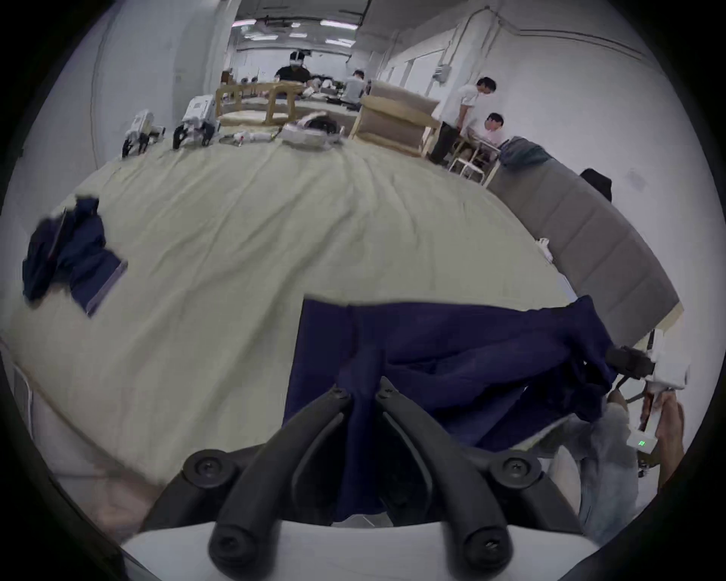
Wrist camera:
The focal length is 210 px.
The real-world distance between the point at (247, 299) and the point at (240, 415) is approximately 0.12 m.
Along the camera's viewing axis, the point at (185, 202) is 0.28 m out.
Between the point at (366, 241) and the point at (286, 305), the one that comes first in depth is the point at (286, 305).
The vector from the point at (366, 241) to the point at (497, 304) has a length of 0.26 m.
